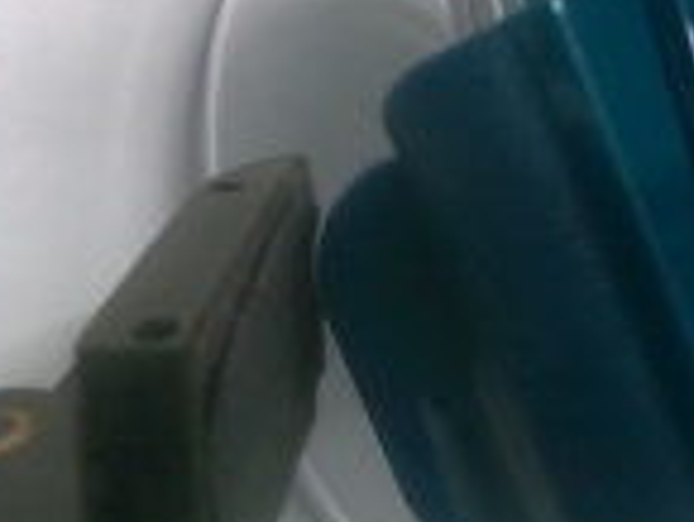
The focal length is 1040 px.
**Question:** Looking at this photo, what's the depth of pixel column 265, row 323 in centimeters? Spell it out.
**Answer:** eight centimetres

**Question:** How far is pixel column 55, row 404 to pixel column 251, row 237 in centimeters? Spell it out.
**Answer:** two centimetres

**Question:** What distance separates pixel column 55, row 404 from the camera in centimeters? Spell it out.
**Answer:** seven centimetres

